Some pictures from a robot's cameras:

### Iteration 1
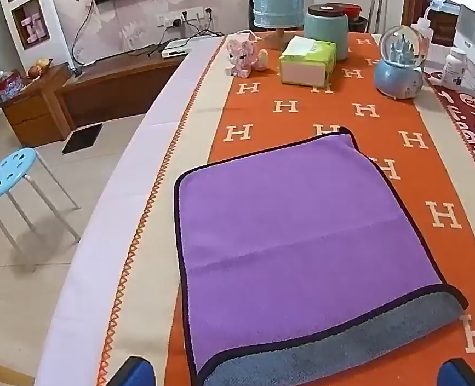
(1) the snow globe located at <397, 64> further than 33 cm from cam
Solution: yep
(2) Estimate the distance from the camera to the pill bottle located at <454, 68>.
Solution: 62 cm
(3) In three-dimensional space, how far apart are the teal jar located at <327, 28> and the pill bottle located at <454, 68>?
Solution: 31 cm
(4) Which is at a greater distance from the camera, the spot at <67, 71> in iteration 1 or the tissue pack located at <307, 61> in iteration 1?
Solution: the spot at <67, 71> in iteration 1
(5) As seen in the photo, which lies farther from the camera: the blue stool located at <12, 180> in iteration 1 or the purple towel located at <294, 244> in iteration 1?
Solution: the blue stool

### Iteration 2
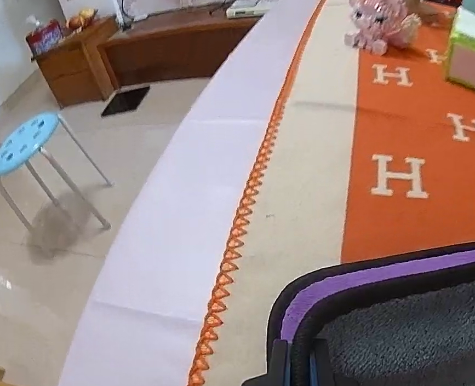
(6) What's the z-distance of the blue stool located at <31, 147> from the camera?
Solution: 99 cm
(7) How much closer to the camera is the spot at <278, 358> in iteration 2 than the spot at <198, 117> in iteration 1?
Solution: 55 cm

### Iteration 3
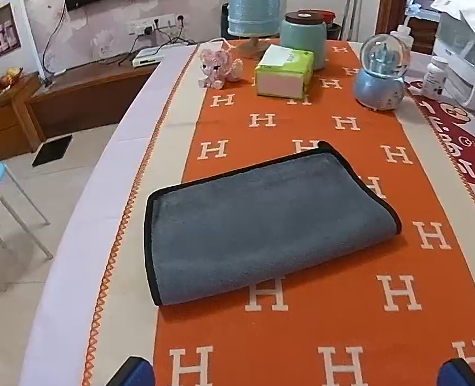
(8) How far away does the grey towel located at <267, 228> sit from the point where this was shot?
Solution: 40 cm
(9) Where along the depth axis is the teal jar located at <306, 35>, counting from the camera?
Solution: 70 cm
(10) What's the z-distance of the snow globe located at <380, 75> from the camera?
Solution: 58 cm
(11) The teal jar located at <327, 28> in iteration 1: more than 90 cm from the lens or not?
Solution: nope
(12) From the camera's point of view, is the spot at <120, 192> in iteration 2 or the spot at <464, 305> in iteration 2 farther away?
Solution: the spot at <120, 192> in iteration 2
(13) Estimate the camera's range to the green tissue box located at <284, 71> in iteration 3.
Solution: 63 cm
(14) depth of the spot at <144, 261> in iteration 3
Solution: 40 cm
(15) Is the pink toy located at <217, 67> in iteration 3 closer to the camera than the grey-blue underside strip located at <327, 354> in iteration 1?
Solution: nope
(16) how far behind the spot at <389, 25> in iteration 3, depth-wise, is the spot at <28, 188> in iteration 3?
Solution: 37 cm
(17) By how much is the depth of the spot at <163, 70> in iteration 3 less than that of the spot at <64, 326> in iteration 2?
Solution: 21 cm
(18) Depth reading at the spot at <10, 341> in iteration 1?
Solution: 120 cm
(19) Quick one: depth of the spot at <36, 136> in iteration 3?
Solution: 216 cm
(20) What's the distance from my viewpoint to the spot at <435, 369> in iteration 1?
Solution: 26 cm
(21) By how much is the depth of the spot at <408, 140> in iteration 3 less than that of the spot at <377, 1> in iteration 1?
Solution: 117 cm
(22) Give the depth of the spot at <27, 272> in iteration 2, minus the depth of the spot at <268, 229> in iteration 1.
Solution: 86 cm
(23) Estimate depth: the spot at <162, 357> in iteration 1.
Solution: 32 cm
